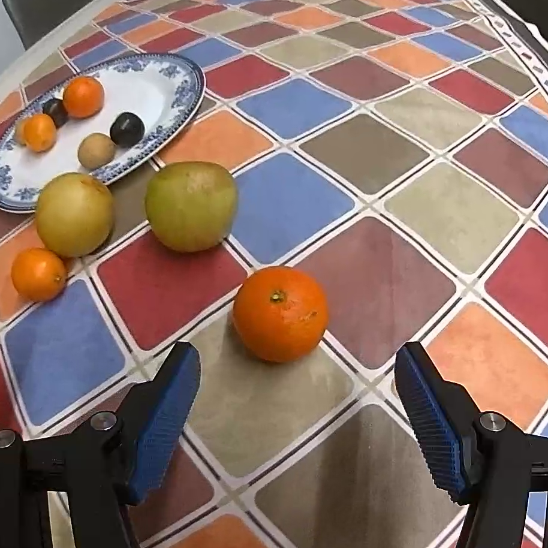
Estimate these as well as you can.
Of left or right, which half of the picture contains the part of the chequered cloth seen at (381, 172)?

Right.

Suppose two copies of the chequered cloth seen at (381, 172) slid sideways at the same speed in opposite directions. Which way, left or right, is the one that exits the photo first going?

Right.

